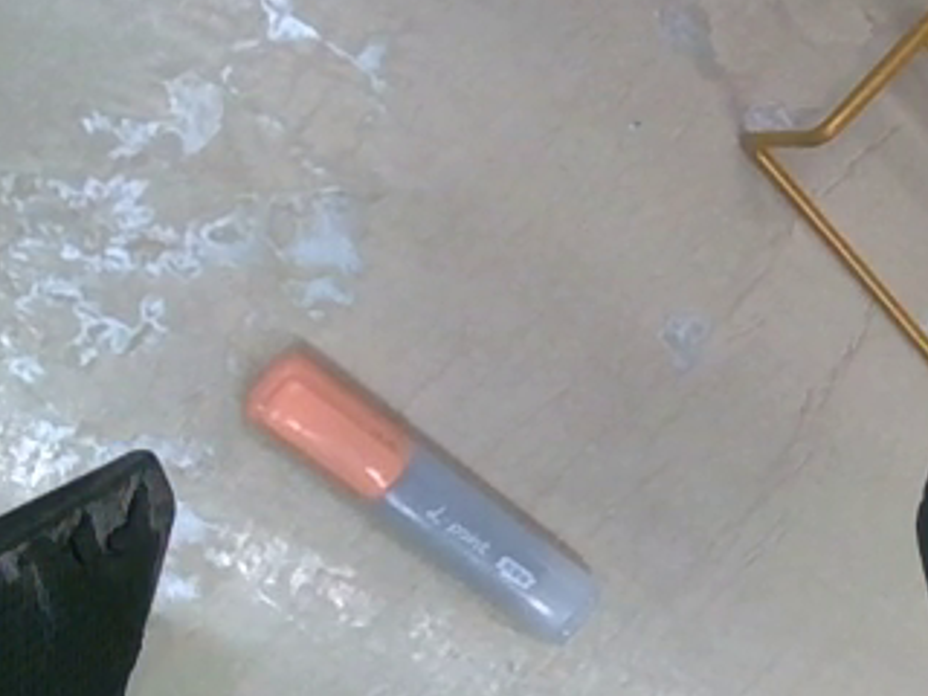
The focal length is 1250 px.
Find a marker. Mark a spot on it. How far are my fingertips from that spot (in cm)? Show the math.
Where the fingertips would meet: at (570, 478), depth ≈ 14.8 cm
Marker: at (450, 517), depth ≈ 35.2 cm
Ahead = object depth - fingertip depth = 35.2 - 14.8 = 20.4 cm
Right of the fingertips ≈ -4.5 cm
Down from the fingertips ≈ 4.6 cm
Total distance = sqrt(ahead^2 + right^2 + down^2) = sqrt(20.4^2 + (-4.5)^2 + 4.6^2) = 21.4 cm
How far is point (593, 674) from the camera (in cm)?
38.4
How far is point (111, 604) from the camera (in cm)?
13.0
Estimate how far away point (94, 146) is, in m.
0.33
